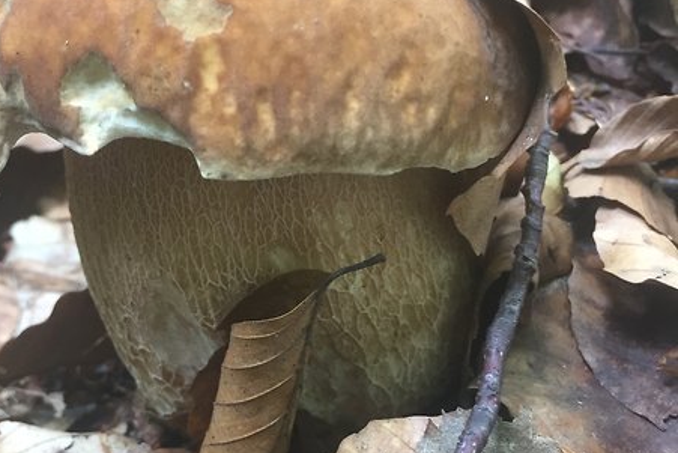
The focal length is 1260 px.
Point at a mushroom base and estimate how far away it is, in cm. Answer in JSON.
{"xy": [263, 238], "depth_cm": 24.4}
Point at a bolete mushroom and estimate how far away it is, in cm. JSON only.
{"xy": [245, 118], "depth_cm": 20.4}
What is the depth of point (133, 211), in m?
0.251
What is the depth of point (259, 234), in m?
0.243
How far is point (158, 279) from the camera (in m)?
0.254
